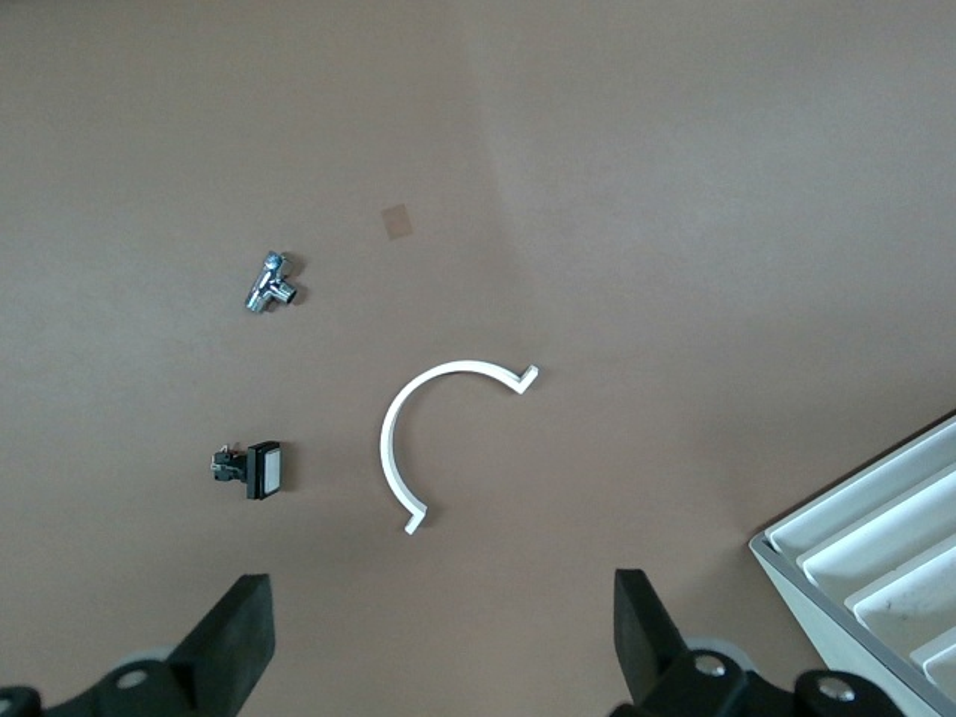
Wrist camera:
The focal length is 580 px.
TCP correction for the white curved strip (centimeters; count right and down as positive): 4, -1
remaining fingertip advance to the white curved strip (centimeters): 38
